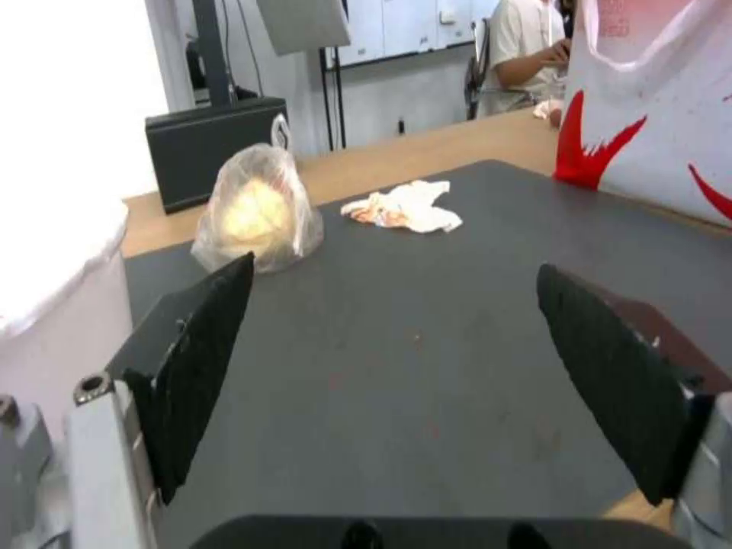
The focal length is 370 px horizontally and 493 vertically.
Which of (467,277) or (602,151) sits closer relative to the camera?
(467,277)

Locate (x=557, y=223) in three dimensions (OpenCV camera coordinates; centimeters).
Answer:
(18.1, -3.8, 34.7)

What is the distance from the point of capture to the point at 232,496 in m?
0.171

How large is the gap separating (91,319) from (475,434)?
176 millimetres

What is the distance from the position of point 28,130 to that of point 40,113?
0.090ft

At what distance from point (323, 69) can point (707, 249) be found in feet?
8.192

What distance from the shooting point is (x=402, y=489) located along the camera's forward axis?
164 millimetres

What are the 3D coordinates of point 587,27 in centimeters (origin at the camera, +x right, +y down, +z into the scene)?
(17.0, -14.4, 28.1)

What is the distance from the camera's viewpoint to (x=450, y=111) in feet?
10.667

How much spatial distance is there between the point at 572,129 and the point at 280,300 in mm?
355

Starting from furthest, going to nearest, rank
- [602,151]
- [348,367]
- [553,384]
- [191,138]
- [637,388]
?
1. [191,138]
2. [602,151]
3. [348,367]
4. [553,384]
5. [637,388]

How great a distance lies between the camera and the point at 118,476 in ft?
0.197

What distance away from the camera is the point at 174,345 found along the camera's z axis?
8.2 centimetres

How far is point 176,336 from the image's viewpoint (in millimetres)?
85

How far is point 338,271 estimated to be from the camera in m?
0.322

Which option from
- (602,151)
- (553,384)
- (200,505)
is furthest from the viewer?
(602,151)

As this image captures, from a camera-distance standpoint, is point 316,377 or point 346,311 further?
point 346,311

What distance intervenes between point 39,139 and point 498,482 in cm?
73.1

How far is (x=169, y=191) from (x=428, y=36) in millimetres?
2733

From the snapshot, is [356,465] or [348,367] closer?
[356,465]

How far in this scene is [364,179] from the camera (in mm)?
541

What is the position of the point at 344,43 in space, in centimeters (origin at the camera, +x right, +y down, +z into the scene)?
(-9.2, -76.0, 159.8)

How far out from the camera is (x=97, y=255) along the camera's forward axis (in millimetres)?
150
